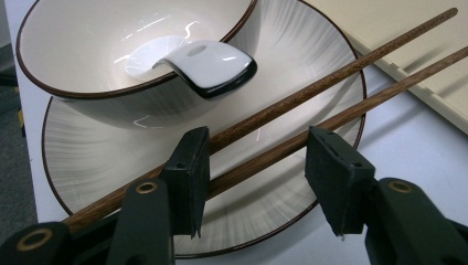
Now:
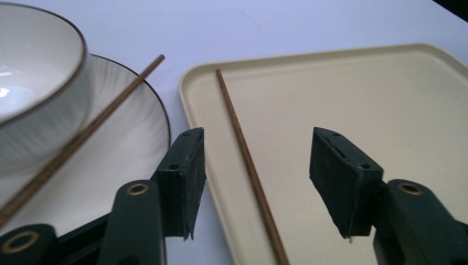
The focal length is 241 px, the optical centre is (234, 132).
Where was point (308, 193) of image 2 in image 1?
out of view
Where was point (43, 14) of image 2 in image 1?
out of view
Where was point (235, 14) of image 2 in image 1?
out of view
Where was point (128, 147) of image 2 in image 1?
[282, 62]
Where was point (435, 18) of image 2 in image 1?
out of view
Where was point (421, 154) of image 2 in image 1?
out of view
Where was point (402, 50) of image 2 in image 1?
out of view
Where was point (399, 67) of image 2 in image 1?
out of view
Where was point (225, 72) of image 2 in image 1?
out of view
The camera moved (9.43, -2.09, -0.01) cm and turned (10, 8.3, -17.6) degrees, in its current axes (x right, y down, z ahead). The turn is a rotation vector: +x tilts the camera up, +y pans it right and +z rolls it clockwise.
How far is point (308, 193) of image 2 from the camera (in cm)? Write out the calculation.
In image 1: out of view, so can't triangulate
Depth by eye ≈ 18.0 cm
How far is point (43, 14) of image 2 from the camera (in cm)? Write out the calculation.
In image 1: out of view, so can't triangulate
Depth by eye ≈ 15.0 cm
